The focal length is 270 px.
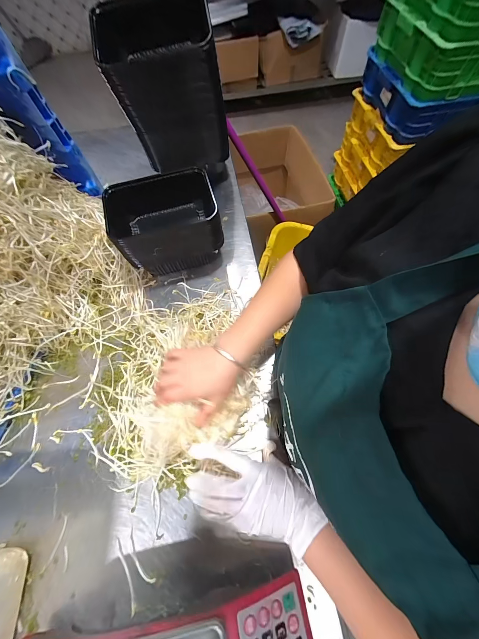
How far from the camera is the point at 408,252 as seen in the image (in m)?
0.197

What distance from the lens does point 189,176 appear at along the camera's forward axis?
472mm

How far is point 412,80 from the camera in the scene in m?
0.769

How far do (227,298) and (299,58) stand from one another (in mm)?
2368

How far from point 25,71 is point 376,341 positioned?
61.3 centimetres

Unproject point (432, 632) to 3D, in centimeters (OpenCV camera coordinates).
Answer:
(12.0, 19.3, 16.9)

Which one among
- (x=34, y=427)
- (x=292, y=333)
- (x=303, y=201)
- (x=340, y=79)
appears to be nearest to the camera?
(x=292, y=333)

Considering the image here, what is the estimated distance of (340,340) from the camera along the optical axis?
0.774 ft

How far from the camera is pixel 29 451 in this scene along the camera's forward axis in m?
0.421

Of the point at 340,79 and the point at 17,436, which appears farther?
the point at 340,79

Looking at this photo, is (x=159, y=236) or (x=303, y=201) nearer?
(x=159, y=236)

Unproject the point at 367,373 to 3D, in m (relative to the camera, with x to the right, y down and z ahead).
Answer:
(0.101, 0.042, 0.212)

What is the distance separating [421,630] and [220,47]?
2783 millimetres

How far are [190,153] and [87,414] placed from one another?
55.2cm

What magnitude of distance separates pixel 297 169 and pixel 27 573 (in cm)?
148.1

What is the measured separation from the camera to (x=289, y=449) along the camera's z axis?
286 millimetres

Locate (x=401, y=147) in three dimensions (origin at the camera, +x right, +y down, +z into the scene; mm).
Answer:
(534, -567, 877)

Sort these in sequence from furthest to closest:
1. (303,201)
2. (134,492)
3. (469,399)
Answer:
(303,201) > (134,492) > (469,399)

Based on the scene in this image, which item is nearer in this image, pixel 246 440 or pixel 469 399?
pixel 469 399

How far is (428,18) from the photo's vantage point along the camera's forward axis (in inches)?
26.38

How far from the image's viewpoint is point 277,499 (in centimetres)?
30.5

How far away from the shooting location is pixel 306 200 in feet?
4.483

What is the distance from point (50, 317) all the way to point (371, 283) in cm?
50.6
